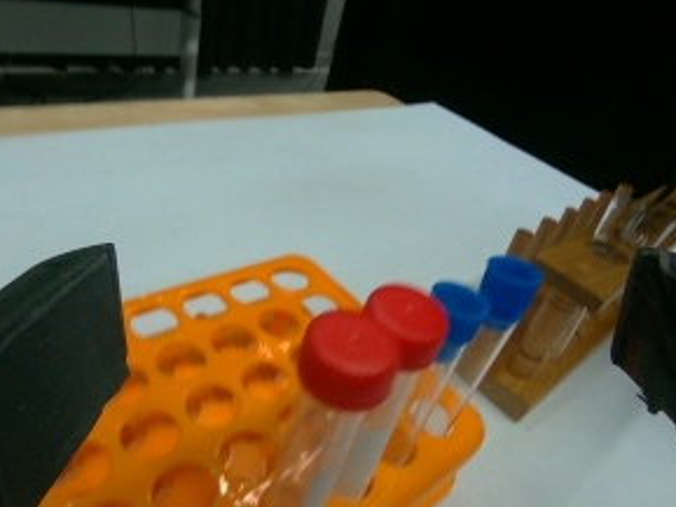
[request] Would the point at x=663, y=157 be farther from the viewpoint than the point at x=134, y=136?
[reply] Yes.
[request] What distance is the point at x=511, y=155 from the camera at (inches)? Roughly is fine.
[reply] 24
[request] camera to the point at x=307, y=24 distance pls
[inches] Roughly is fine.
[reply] 99
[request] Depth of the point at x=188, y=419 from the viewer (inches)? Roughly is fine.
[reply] 7
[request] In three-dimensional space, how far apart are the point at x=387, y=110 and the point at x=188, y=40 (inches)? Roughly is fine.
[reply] 52
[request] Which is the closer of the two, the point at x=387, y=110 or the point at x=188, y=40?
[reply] point at x=387, y=110
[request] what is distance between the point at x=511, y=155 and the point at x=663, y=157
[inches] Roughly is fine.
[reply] 21
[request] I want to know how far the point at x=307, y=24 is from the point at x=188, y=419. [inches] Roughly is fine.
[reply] 104
